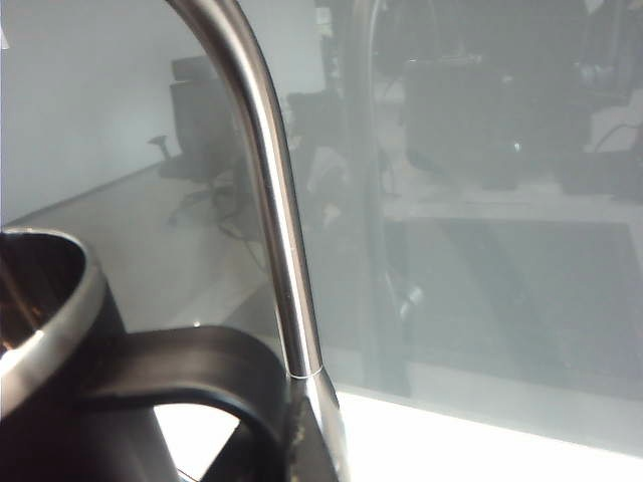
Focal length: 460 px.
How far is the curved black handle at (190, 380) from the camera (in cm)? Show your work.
Actual size ≈ 3.5 cm
Edges: (110, 348), (285, 419)
Size in the image = √((285 - 110)² + (419 - 348)²) = 189 px
Depth = focal length · actual size / size in the image = 460 · 3.5 / 189 = 8.5 cm
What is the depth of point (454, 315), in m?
0.32
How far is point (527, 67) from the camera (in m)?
0.24
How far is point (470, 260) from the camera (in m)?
0.30
